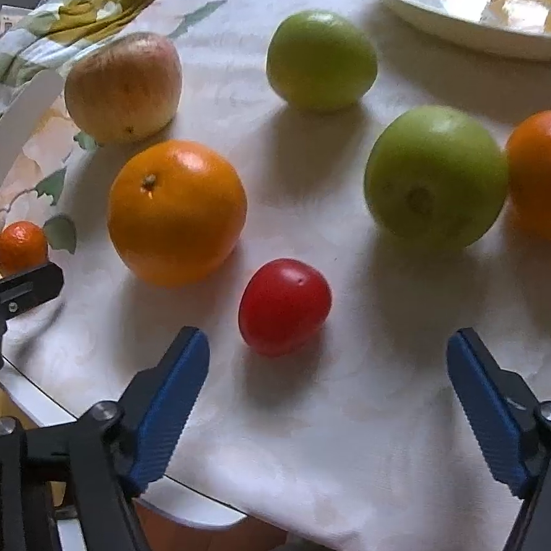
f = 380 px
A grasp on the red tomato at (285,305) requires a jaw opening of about 2.8 cm.
